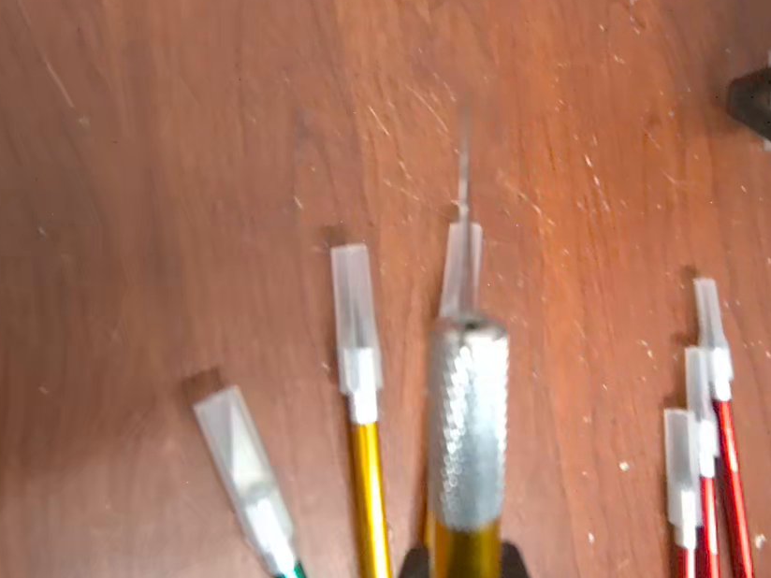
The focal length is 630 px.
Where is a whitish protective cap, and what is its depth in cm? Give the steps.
Position in the image: (221, 412)
Edge pixels: (214, 394), (286, 572)
Span in pixels = √((286 - 214)² + (572 - 394)²) = 192 px
True span ≈ 4.8 cm
Distance from the camera = focal length × true span / span in pixels = 630 × 4.8 / 192 = 15.8 cm
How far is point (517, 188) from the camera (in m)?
0.232
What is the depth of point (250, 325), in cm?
17.9
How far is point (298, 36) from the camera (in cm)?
19.6
